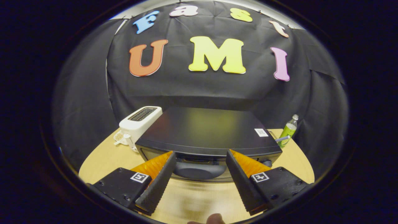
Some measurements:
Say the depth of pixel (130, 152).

Relative to the camera, pixel (130, 152) sits at a depth of 31.6cm.

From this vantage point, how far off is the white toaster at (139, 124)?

The white toaster at (139, 124) appears at a camera distance of 28.3cm.

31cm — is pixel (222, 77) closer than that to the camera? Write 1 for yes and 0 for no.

0

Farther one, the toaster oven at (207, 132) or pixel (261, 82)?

For the toaster oven at (207, 132) versus pixel (261, 82), the deeper object is pixel (261, 82).

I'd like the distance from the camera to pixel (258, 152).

The camera depth at pixel (258, 152) is 15.4cm.

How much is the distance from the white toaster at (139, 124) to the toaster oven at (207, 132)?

The vector from the white toaster at (139, 124) to the toaster oven at (207, 132) has a length of 22.6cm.

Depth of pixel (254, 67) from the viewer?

The z-distance from the camera to pixel (254, 67) is 49.7cm.

